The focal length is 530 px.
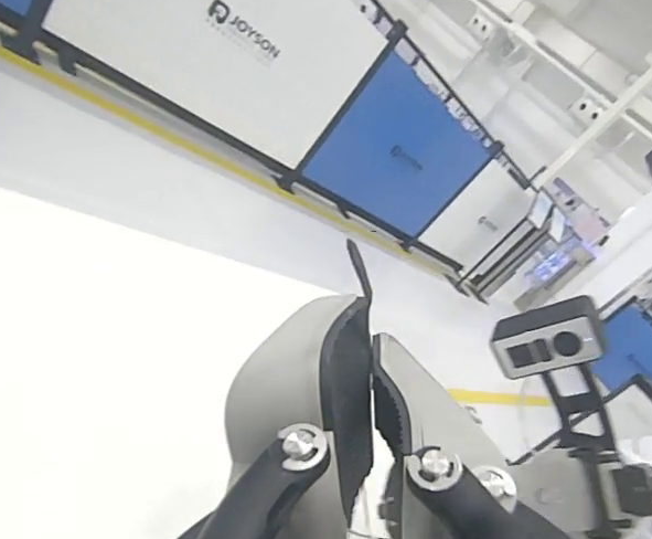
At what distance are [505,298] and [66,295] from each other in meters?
3.93

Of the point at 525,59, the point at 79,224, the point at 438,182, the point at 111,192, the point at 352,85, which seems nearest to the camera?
the point at 79,224

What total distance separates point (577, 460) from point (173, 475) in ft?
0.93

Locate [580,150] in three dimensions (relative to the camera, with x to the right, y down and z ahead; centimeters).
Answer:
(234.5, -107.5, 452.7)

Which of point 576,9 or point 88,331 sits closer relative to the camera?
point 88,331

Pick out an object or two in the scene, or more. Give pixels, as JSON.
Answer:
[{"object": "thin black plastic zip tie", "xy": [360, 272]}]

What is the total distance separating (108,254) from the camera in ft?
1.69

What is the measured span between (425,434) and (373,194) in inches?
115.82

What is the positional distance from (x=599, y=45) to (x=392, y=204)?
11.164ft

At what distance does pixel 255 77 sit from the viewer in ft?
7.55

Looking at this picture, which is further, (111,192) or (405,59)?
(405,59)

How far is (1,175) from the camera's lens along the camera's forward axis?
138.5cm

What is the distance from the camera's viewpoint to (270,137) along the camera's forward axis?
2.51 meters

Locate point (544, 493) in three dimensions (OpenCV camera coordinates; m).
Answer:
(0.118, 0.121, 0.246)

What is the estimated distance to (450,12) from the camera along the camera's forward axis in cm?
541.4

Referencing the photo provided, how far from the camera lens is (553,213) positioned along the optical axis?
328.5 centimetres

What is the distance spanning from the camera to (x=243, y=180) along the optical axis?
240.0 cm

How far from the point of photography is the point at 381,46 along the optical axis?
2.41 meters
